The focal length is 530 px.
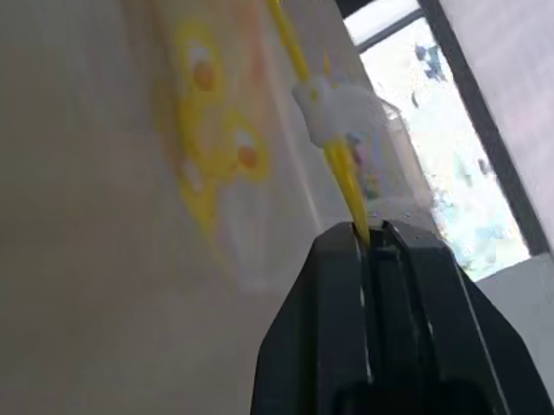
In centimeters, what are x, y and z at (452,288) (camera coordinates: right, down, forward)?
(2.3, 1.1, 6.9)

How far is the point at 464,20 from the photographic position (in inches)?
30.83

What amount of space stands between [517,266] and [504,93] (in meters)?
0.493

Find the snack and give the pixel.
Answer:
(217, 124)

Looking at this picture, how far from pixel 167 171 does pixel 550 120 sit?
2.086ft

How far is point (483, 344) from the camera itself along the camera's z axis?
6.3cm

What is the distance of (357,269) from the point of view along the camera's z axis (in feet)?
0.241

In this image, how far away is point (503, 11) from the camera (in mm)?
755

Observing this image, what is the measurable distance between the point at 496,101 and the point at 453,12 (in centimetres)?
15.7

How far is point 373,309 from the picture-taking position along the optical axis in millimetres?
70

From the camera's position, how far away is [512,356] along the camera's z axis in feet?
0.205

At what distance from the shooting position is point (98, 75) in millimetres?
265

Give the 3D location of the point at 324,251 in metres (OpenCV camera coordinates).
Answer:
(0.007, 0.006, 0.078)

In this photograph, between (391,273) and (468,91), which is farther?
(468,91)

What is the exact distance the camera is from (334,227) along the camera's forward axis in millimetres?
90

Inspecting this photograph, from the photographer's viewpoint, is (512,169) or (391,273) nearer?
(391,273)

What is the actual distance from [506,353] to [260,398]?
0.030 m
